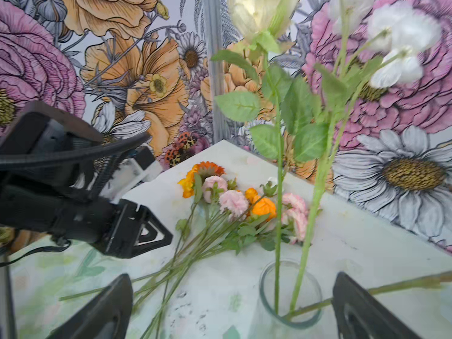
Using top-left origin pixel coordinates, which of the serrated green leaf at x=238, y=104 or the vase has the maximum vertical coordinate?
the vase
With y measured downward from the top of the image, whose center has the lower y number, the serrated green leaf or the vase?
the serrated green leaf
